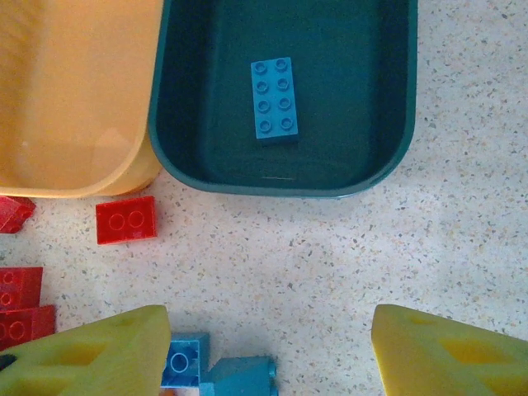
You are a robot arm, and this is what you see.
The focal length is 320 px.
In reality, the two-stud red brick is 3.2 centimetres wide.
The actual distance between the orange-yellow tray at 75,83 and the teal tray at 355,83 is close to 25.1 centimetres.
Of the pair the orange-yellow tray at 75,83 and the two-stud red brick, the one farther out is the orange-yellow tray.
